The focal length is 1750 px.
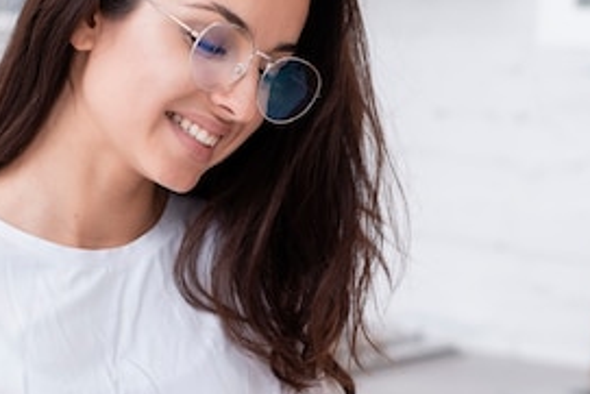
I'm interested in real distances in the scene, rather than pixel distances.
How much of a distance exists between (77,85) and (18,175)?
9 centimetres

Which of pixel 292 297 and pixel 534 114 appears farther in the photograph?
pixel 534 114

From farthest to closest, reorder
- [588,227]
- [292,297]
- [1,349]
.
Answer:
[588,227] → [292,297] → [1,349]

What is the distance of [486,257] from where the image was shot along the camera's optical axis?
3.79 metres

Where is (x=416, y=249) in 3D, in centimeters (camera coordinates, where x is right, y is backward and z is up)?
(27, -387, -12)

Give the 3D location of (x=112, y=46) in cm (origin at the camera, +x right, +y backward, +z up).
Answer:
(-15, -148, 13)

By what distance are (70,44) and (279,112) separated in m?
0.19

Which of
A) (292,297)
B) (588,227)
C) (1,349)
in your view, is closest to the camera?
(1,349)

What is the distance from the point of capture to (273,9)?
4.86 feet

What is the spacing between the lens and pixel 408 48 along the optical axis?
152 inches

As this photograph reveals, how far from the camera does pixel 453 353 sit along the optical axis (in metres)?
3.78

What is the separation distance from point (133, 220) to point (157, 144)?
0.14m

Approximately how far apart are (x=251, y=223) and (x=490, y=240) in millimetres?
2153

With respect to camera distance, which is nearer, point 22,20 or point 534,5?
point 22,20

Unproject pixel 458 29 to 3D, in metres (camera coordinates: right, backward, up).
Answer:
(0.35, -3.80, 0.36)

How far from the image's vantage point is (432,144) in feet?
12.6

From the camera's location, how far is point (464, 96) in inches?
150

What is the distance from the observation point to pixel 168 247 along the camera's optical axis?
1621mm

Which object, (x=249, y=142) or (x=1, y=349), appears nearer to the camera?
(x=1, y=349)

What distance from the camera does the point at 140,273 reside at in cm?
157

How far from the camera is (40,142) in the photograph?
5.00ft

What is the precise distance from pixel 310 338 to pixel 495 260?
7.07 feet

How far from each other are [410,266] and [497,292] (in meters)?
0.20
